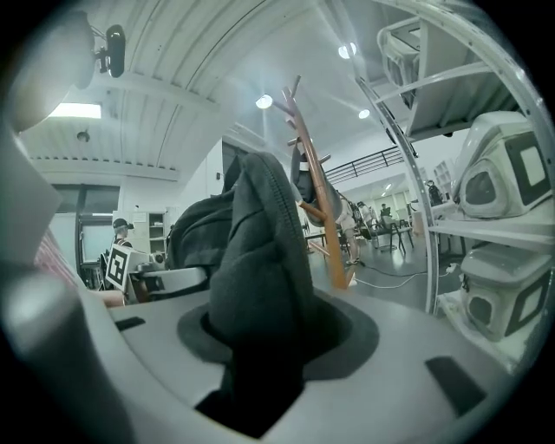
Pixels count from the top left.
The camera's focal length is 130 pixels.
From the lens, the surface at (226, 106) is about 1.2 m away.
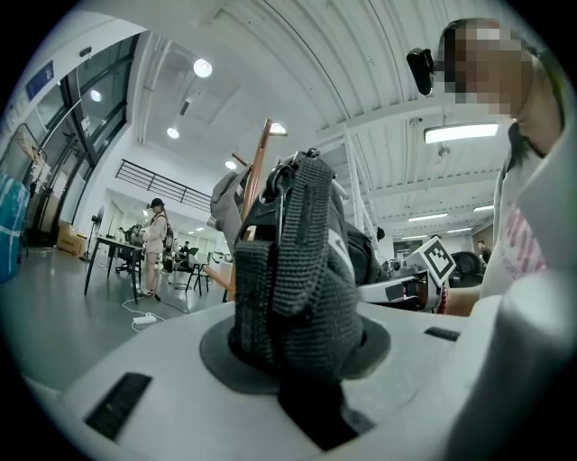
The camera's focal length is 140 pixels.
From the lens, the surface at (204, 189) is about 5.4 m away.
